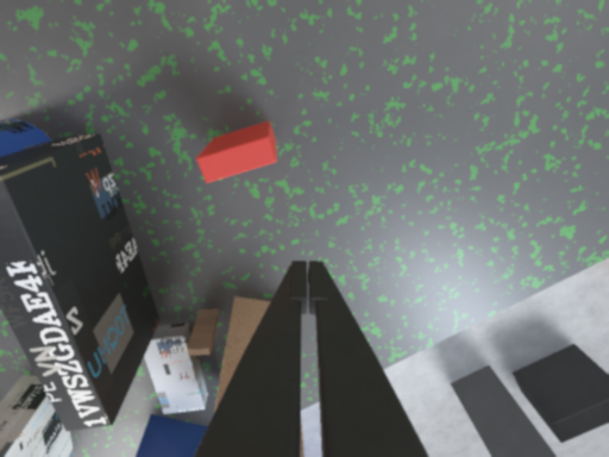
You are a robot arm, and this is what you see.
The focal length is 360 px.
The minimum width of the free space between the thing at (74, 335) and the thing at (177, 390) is 0.005 meters.
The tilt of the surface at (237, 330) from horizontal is 90 degrees.
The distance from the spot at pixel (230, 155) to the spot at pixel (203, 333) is 0.166 meters.
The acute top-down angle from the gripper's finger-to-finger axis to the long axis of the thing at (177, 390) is 84 degrees.
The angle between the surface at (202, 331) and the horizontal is 90 degrees.
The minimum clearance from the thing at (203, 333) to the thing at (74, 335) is 0.037 meters.
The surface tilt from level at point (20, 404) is 90 degrees.
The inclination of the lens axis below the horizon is 66 degrees.
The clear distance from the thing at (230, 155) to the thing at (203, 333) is 0.141 meters.
